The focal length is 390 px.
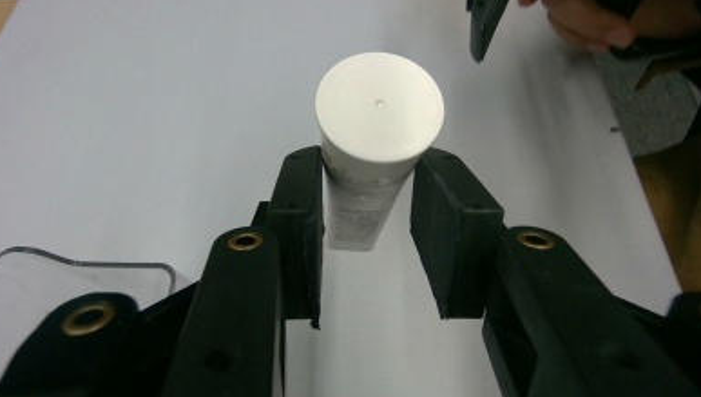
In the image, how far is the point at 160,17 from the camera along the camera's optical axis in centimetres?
34.1

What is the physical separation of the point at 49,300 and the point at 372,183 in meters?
0.143

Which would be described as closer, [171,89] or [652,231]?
[652,231]

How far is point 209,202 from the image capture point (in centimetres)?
25.4

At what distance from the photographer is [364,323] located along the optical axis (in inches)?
8.36

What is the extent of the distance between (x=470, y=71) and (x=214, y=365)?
0.275 meters

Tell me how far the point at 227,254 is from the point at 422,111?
2.02 inches

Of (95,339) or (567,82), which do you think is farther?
(567,82)

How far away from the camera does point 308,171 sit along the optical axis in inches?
3.67

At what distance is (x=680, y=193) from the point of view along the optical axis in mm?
295

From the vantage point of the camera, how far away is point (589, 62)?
10.79 inches

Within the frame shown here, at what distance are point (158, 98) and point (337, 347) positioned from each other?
0.229 meters

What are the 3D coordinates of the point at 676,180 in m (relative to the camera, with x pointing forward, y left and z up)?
(0.308, -0.253, 0.014)

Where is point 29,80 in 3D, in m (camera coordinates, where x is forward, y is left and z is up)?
(0.322, 0.270, 0.099)

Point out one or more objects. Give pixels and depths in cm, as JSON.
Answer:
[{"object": "white tube", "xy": [370, 151], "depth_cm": 8.5}]

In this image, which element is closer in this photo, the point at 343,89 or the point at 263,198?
the point at 343,89

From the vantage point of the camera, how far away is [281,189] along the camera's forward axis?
0.282 feet

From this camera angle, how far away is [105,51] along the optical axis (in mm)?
328
